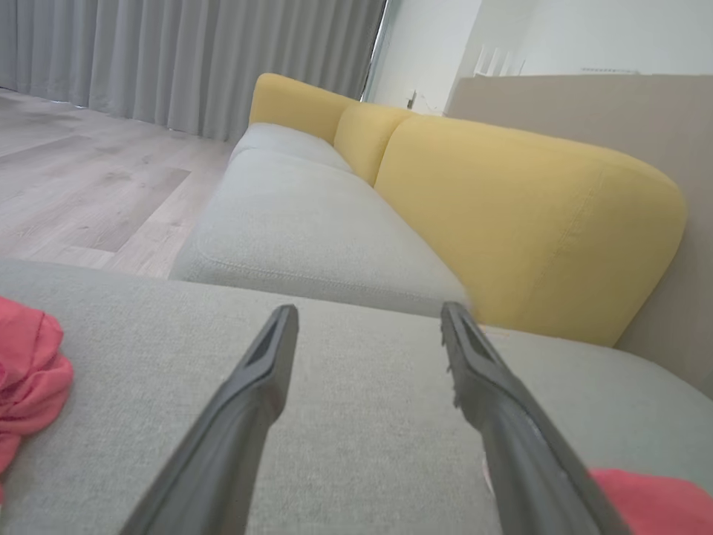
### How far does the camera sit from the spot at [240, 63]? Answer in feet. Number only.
10.8

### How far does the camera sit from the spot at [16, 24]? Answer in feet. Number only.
9.3

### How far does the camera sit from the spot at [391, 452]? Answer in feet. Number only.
0.9

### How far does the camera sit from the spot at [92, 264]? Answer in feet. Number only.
3.5

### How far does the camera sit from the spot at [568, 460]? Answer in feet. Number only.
0.2

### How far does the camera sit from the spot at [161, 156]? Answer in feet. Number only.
7.8

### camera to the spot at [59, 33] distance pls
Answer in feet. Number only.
9.6

